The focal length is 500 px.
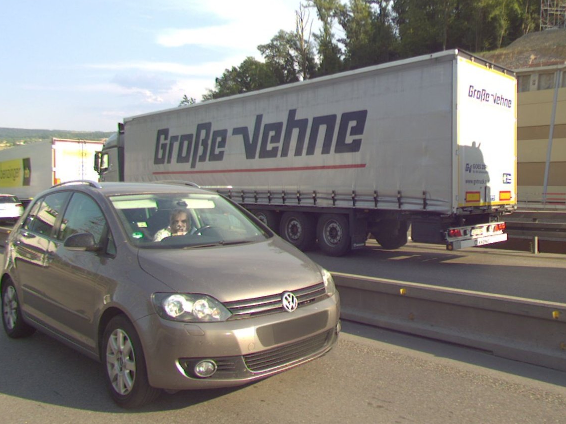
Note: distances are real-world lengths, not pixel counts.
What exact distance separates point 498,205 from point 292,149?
4883mm

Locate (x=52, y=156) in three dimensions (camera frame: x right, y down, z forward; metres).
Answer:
(-10.47, -2.53, 24.51)

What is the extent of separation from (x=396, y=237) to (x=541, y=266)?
3.61 m

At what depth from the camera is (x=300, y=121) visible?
11677 mm

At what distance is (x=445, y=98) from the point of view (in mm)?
8730

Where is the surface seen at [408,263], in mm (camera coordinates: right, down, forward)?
(2546, 1010, 9942)

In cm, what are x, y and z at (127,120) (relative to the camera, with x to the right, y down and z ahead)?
(-544, -317, 1849)

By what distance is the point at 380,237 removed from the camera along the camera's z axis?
40.9 ft

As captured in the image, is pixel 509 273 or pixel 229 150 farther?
pixel 229 150

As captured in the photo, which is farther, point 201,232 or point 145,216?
point 145,216

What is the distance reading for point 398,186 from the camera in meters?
9.61

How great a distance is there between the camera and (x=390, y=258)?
1092 centimetres

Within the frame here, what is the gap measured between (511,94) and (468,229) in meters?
2.96

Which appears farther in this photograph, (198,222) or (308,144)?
(308,144)

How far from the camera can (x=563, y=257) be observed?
33.8 ft

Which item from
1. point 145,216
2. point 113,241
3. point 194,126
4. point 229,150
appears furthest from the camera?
point 194,126

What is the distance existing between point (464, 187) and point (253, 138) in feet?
20.0

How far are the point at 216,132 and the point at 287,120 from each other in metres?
3.04

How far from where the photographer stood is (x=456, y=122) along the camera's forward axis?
8543mm

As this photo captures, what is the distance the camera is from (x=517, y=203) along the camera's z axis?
10178mm

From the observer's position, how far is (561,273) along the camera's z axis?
321 inches

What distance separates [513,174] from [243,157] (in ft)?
22.4

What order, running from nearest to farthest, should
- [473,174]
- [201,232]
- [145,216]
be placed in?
1. [201,232]
2. [145,216]
3. [473,174]
